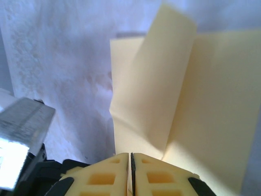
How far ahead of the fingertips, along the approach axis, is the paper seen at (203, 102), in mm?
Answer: 6 mm.
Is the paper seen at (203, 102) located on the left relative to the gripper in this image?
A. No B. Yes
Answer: A. No
